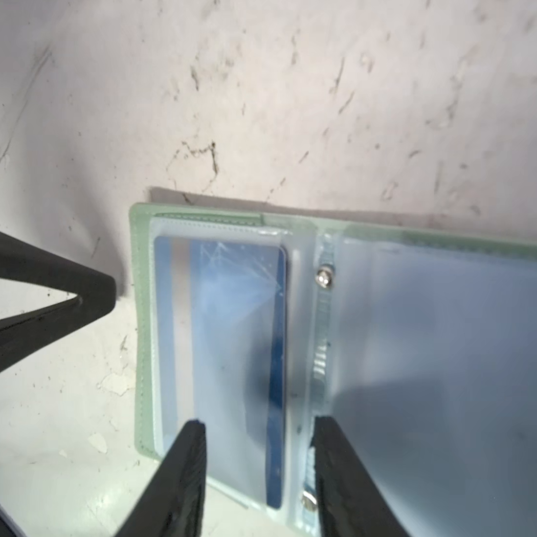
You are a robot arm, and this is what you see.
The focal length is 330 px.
Question: Looking at this picture, how long is the blue credit card? [centimetres] Leave out the unit.
Answer: 9.2

